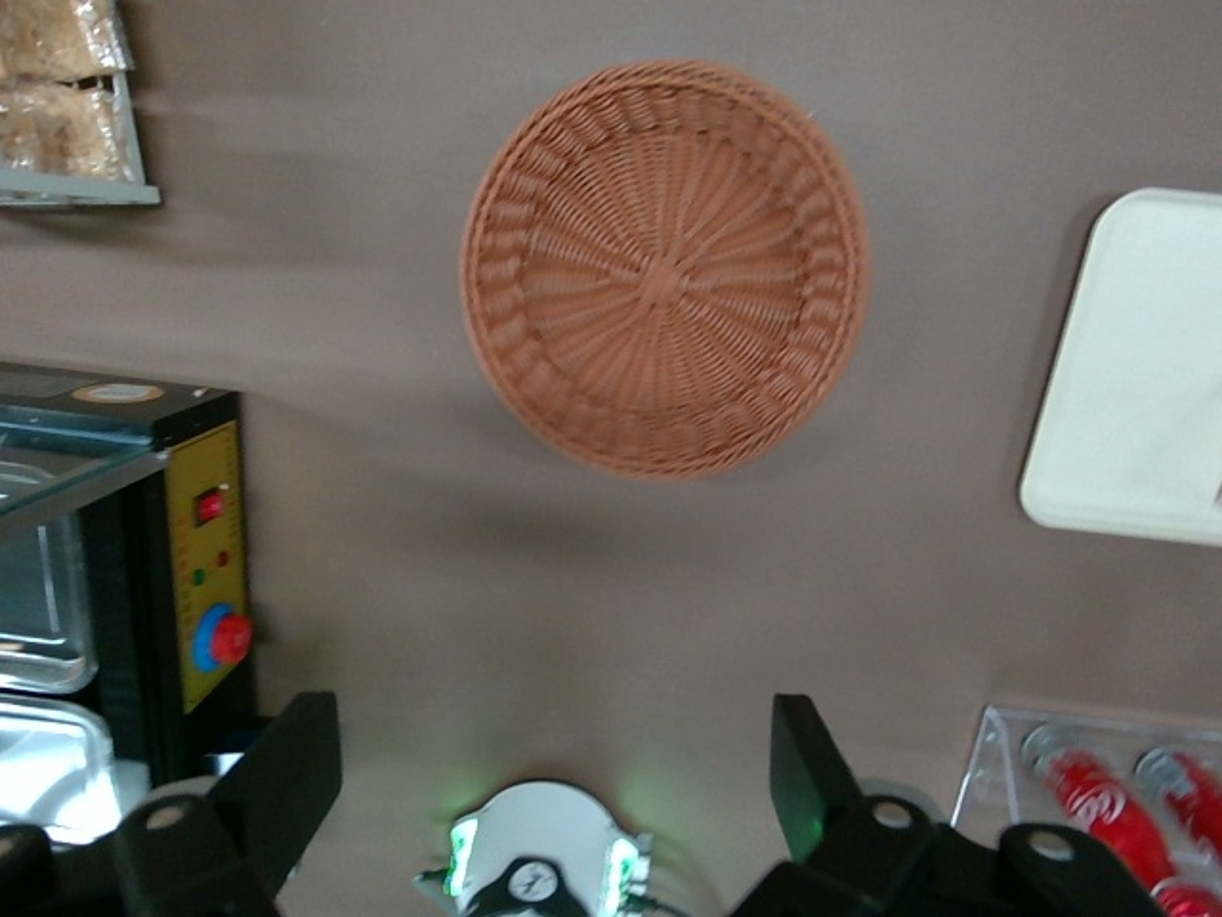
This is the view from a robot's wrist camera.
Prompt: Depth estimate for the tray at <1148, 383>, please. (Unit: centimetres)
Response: 58.7

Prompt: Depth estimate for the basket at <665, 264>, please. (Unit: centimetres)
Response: 57.1

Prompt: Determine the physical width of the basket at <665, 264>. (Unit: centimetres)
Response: 29.1

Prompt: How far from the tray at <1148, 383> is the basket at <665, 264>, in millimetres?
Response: 397

